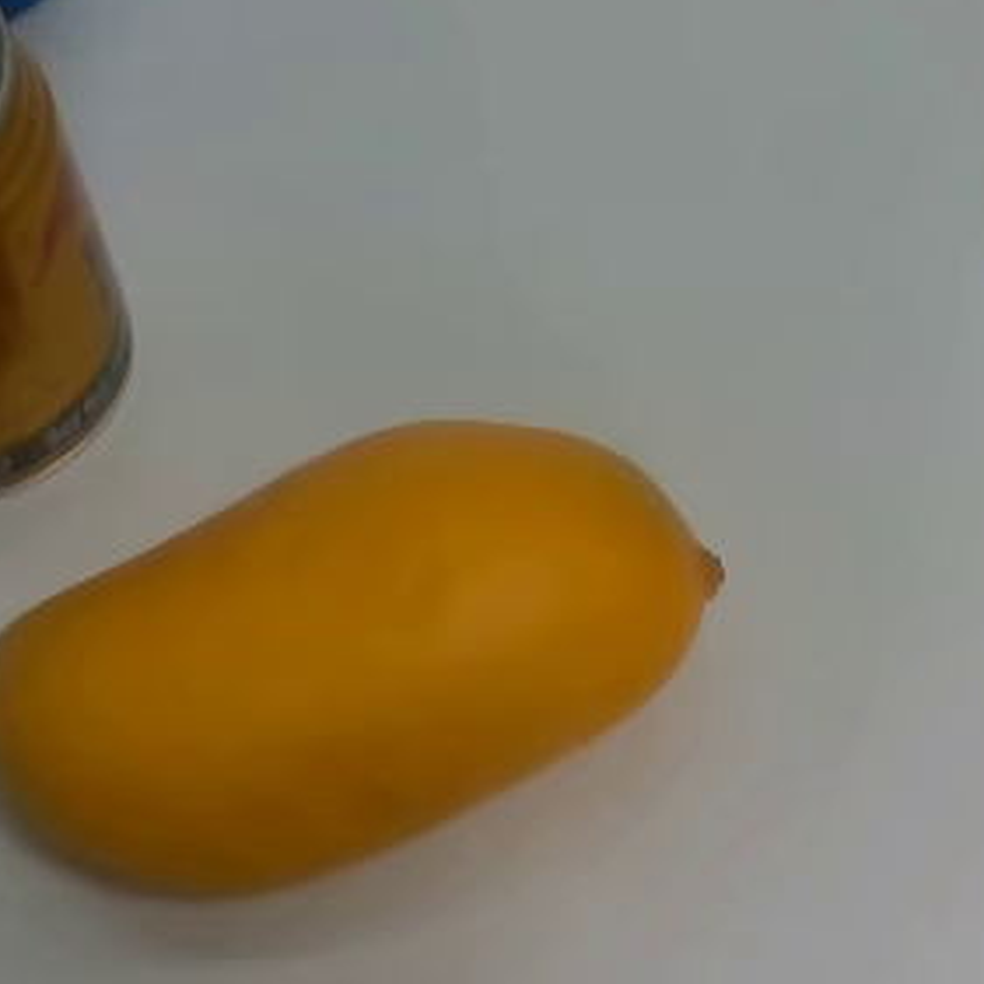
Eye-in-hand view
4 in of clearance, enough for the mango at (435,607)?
yep
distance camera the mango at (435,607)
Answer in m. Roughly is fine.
0.35 m
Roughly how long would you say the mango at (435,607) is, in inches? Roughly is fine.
5 in
